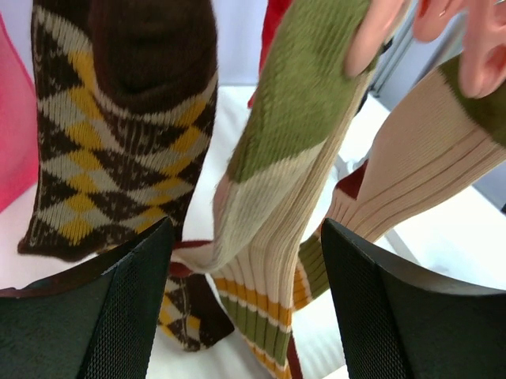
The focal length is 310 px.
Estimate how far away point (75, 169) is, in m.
0.137
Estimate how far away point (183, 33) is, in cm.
9.6
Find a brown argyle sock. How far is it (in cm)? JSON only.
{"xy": [127, 78], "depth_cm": 9.8}
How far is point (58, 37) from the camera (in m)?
0.096
